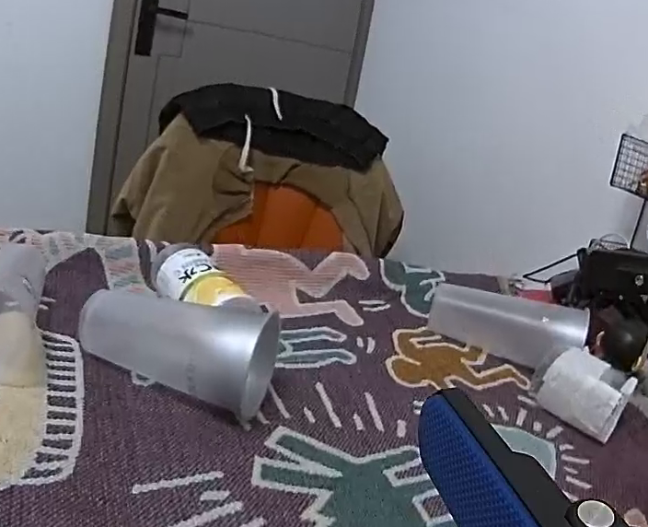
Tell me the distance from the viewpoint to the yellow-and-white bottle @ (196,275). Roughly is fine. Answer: roughly 511mm
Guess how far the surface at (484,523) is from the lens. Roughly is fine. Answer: roughly 92mm
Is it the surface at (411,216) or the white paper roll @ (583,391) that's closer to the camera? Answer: the white paper roll @ (583,391)
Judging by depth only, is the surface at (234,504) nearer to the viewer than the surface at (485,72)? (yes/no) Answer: yes
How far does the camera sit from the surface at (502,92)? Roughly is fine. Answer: roughly 1361mm
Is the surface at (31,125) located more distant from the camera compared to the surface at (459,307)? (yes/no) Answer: yes
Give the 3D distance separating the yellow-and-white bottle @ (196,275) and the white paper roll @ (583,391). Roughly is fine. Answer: roughly 395mm
